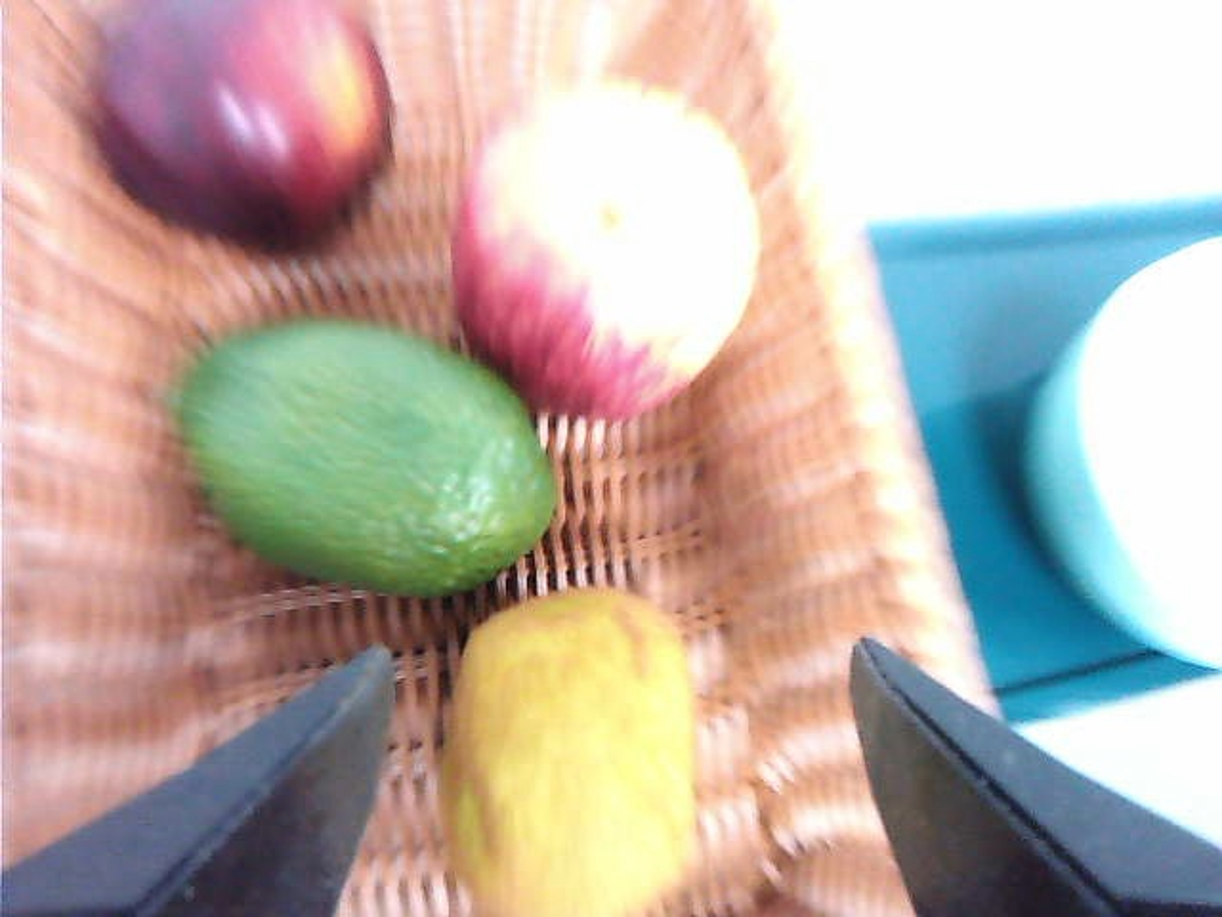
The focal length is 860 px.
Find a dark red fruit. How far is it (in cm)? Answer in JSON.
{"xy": [239, 115], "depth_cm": 18.8}
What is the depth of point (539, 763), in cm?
16.9
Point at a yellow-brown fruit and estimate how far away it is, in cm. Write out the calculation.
Location: (568, 747)
Opposite edges: (443, 752), (695, 752)
Size in the image = 695 - 443 = 252 px
Physical size ≈ 5.3 cm
Depth = focal length · physical size / size in the image = 860 · 5.3 / 252 = 18.1 cm
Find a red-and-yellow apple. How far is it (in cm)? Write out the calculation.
Location: (602, 251)
Opposite edges: (457, 231), (756, 270)
Size in the image = √((756 - 457)² + (270 - 231)²) = 302 px
Physical size ≈ 6.8 cm
Depth = focal length · physical size / size in the image = 860 · 6.8 / 302 = 19.4 cm
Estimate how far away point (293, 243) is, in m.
0.212
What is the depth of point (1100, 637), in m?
0.267
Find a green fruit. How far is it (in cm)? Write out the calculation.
Location: (365, 461)
Opposite edges: (172, 417), (554, 494)
Size in the image = √((554 - 172)² + (494 - 417)²) = 390 px
Physical size ≈ 8.5 cm
Depth = focal length · physical size / size in the image = 860 · 8.5 / 390 = 18.7 cm
